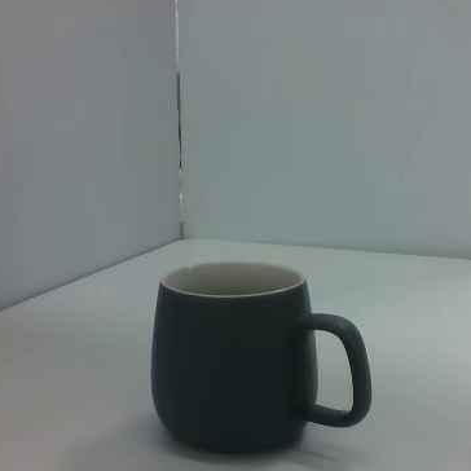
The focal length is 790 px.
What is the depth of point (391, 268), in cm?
78.2
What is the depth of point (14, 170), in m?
0.663
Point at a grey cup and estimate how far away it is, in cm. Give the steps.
Position in the image: (234, 355)
Opposite edges: (152, 358), (368, 358)
Size in pixels = 368 - 152 = 216 px
Actual size ≈ 11.0 cm
Depth = focal length × actual size / size in pixels = 790 × 11.0 / 216 = 40.2 cm
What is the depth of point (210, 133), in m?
0.909
